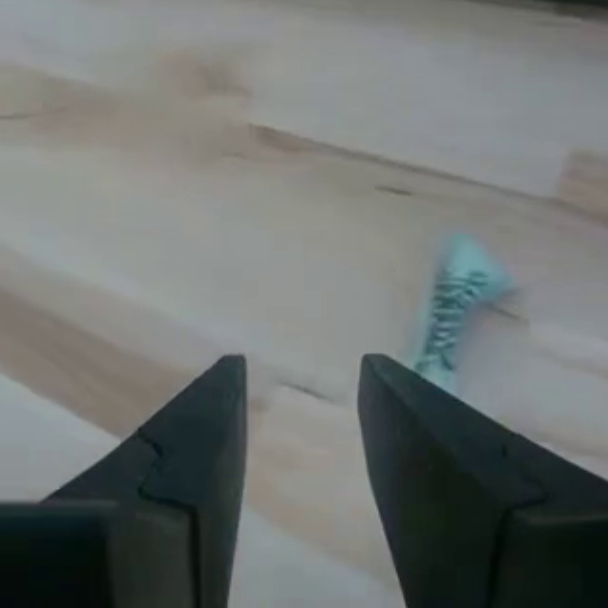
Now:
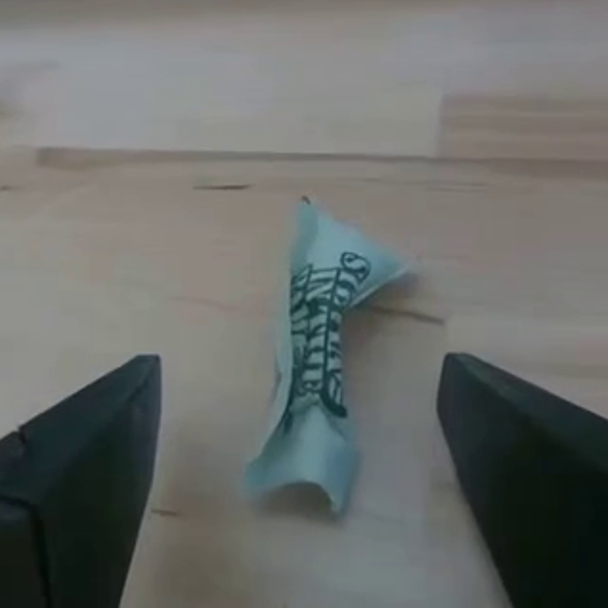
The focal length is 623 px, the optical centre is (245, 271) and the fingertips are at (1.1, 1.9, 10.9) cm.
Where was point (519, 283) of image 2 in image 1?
[585, 310]
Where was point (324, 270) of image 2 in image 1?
[457, 279]
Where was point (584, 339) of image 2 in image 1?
out of view
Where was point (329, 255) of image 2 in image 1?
[463, 268]
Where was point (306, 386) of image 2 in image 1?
[433, 349]
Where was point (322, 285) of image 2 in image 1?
[454, 289]
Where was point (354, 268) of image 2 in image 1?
[478, 282]
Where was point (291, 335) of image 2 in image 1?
[429, 315]
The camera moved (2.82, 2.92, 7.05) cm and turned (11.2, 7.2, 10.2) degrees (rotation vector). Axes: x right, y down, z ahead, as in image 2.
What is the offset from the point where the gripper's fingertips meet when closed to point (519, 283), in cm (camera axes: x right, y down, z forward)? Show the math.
Match in image 1: (585, 310)
Lens distortion: small
Without the rotation = (585, 310) rotated by (-11.2, -7.2, -10.2) degrees = (508, 376)
Shift in y = 376 - 283 = 93 px
Pixels from centre = 376 - 271 = 105 px
Depth = (focal length × move down - pixels from centre × move ahead) / shift = (623 × 2.92 - 105 × 7.05) / 93 = (1819.16 - 740.25) / 93 = 1078.91 / 93 = 11.6 cm
Right of the camera = (x - centre x) × depth / focal length = (519 - 245) × 11.6 / 623 = 5.1 cm
Down from the camera = (y - centre y) × depth / focal length = (283 - 271) × 11.6 / 623 = 0.2 cm
Offset = (right, down, depth) - fingertips = (5.1, 0.2, 11.6) - (1.1, 1.9, 10.9) = (4.0, -1.7, 0.7) cm
Between the fingers? maybe
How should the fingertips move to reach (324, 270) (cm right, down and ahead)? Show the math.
Match in image 1: (457, 279)
Lens distortion: small
Without the rotation = (457, 279) rotated by (-11.2, -7.2, -10.2) degrees = (384, 369)
Shift in y = 369 - 270 = 99 px
Pixels from centre = 369 - 271 = 98 px
Depth = (focal length × move down - pixels from centre × move ahead) / shift = (623 × 2.92 - 98 × 7.05) / 99 = (1819.16 - 690.9) / 99 = 1128.26 / 99 = 11.4 cm
Right of the camera = (x - centre x) × depth / focal length = (324 - 245) × 11.4 / 623 = 1.4 cm
Down from the camera = (y - centre y) × depth / focal length = (270 - 271) × 11.4 / 623 = 0.0 cm
Offset = (right, down, depth) - fingertips = (1.4, 0.0, 11.4) - (1.1, 1.9, 10.9) = (0.3, -1.9, 0.5) cm
Between the fingers? maybe
